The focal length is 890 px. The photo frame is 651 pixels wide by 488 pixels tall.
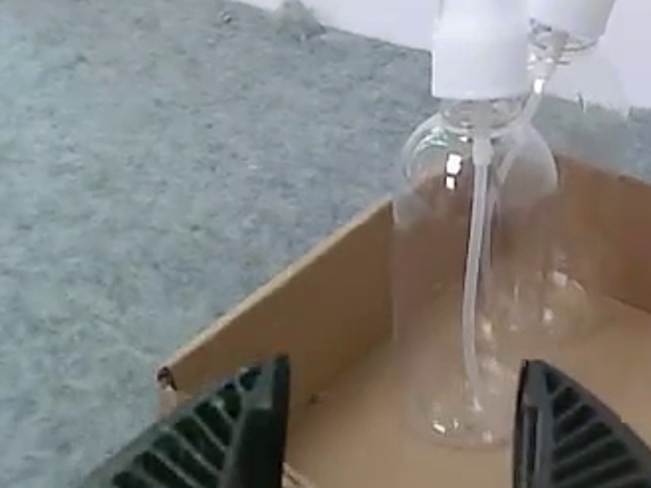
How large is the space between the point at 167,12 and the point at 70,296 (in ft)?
1.01

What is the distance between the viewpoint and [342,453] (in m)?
0.31

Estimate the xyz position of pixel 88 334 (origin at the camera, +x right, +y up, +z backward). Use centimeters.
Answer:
(-9.4, -3.6, -36.7)

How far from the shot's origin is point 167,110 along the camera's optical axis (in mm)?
521

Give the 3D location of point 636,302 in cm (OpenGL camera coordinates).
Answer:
(12.6, -2.4, -35.7)

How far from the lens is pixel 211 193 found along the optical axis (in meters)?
0.45

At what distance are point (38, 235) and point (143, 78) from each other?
162mm

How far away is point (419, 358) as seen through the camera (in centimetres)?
31.2

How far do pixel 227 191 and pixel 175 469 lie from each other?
35.1 centimetres

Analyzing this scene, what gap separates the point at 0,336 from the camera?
14.48 inches

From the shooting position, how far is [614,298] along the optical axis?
14.17 inches

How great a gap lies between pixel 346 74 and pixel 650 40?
180 millimetres

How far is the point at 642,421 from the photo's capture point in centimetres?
31.2

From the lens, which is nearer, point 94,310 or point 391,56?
point 94,310

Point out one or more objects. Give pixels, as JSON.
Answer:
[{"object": "box", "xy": [330, 300]}]

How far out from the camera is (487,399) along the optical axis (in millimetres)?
309
